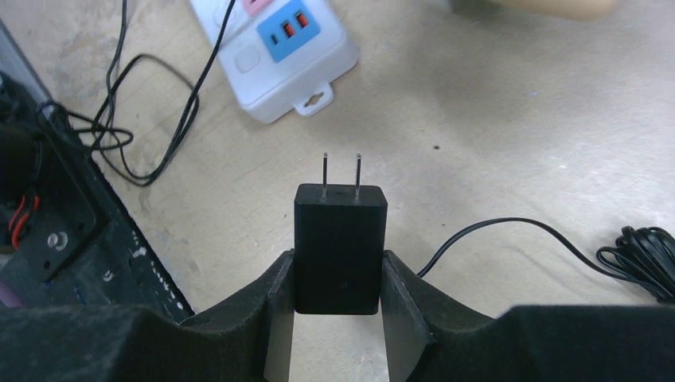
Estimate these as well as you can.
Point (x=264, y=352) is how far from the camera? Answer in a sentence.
The depth of point (x=264, y=352) is 7.7 centimeters.
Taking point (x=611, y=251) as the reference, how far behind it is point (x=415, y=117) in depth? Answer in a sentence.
Relative to point (x=611, y=251), point (x=415, y=117) is further back by 4.4 centimeters.
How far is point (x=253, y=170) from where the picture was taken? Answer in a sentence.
The camera's distance to point (x=253, y=170) comes out to 23.3 centimeters.
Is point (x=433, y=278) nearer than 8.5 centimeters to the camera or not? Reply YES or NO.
NO.
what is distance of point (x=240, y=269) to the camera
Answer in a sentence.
From the lens, point (x=240, y=269) is about 22.1 centimeters away.
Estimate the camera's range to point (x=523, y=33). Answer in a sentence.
The distance between the lens and point (x=523, y=33) is 19.6 centimeters.
